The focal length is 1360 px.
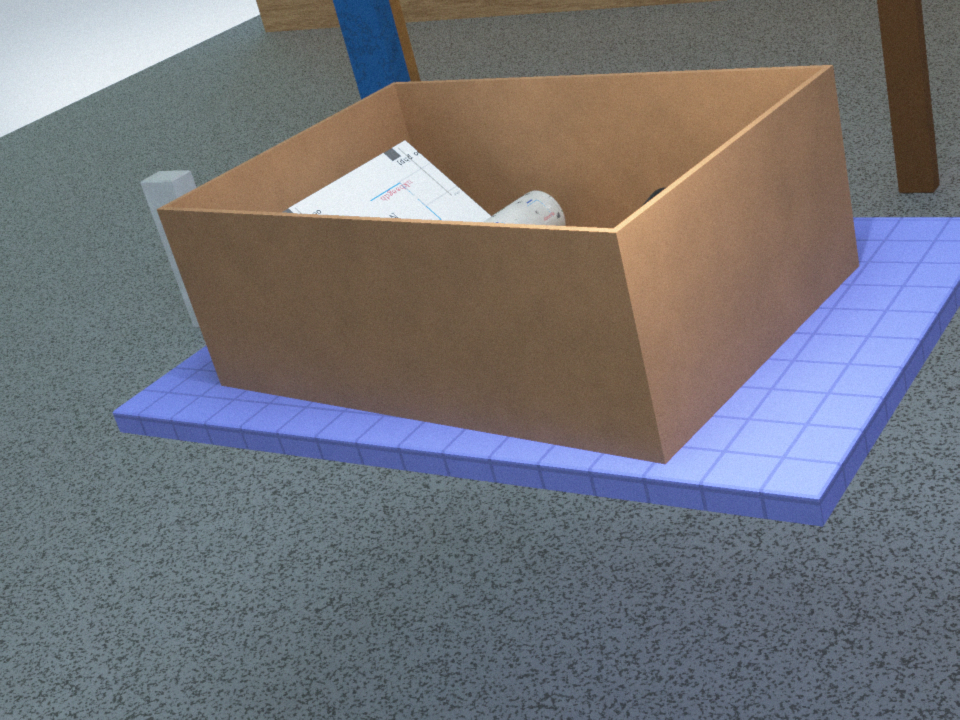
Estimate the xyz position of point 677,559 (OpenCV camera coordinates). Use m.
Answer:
(0.306, 0.310, 2.103)

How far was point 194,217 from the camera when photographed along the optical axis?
1428mm

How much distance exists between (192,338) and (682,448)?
2422 millimetres

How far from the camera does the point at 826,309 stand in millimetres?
1362

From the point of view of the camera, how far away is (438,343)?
4.210 ft

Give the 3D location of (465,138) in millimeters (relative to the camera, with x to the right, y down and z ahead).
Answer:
(-18, -275, 1682)

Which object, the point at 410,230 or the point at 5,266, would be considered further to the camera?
the point at 5,266

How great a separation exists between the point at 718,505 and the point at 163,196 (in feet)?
7.96

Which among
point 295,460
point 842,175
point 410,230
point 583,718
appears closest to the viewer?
point 410,230

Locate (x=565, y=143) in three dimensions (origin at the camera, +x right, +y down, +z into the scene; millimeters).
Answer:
(100, -254, 1588)

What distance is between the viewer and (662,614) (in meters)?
1.99

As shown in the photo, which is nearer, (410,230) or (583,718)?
(410,230)

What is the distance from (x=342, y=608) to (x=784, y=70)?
121.2cm

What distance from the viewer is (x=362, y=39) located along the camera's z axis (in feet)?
13.63

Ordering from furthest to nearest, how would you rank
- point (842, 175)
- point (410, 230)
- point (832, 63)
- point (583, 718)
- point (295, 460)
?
point (832, 63)
point (295, 460)
point (583, 718)
point (842, 175)
point (410, 230)

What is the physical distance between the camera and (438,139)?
171.2cm

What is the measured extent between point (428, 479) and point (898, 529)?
866mm

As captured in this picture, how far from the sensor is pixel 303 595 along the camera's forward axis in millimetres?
2266

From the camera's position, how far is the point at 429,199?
5.240ft

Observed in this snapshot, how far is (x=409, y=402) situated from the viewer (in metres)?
1.35

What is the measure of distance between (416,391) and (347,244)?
162mm

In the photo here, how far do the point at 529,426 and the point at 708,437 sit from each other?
168mm

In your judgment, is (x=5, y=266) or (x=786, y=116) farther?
(x=5, y=266)
